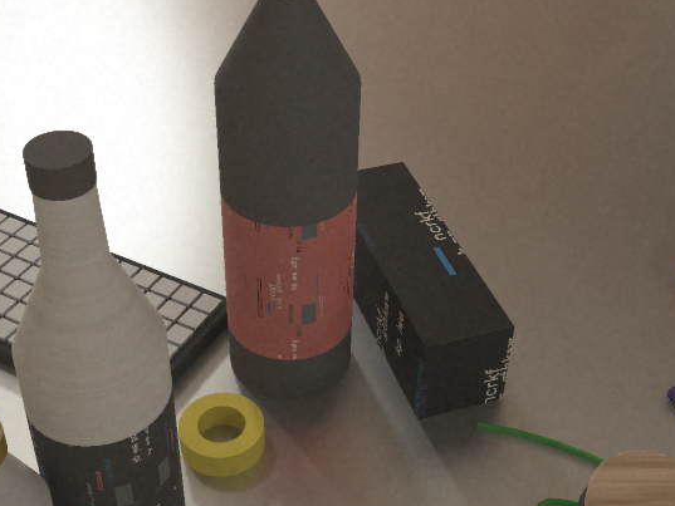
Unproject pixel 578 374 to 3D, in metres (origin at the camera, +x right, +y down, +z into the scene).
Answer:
(0.174, 0.088, 0.789)

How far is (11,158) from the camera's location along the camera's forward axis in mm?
982

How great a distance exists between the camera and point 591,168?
988mm

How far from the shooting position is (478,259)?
2.907 feet

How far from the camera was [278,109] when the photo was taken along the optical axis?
0.614 meters

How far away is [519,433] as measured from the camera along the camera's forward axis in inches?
29.11

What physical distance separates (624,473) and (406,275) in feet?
0.830

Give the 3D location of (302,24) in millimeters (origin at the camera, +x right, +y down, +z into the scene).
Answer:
(-20, -128, 606)

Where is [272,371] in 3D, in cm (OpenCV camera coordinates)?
(-4.5, 8.1, 74.7)

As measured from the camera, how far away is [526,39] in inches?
46.13

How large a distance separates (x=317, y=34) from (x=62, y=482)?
27.9 cm

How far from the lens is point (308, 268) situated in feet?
2.259

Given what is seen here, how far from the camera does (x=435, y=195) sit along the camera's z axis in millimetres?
952

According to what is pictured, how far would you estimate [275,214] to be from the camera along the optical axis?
25.94 inches
